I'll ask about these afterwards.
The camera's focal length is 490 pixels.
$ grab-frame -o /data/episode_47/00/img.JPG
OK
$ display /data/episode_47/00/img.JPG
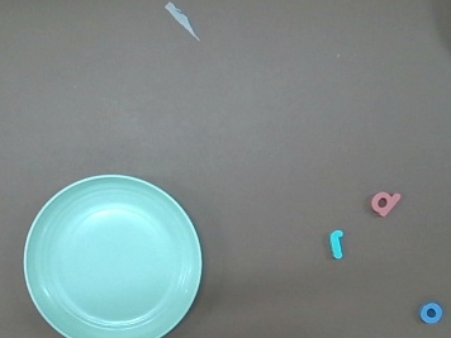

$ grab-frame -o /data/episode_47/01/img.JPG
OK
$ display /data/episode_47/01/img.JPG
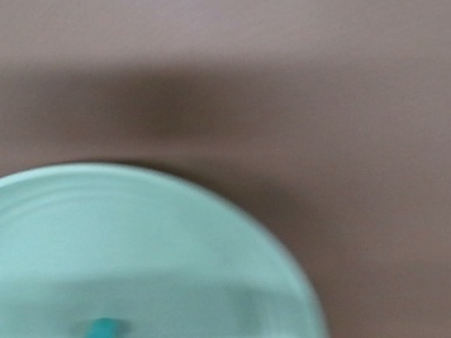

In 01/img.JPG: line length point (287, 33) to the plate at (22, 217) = 13.1 centimetres
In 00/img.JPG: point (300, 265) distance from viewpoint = 57.5 centimetres
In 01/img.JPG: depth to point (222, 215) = 19.4 centimetres
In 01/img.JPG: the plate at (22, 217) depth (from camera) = 19.8 centimetres
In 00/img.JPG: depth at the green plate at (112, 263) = 54.5 centimetres
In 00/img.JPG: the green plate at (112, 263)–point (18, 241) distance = 11.3 centimetres
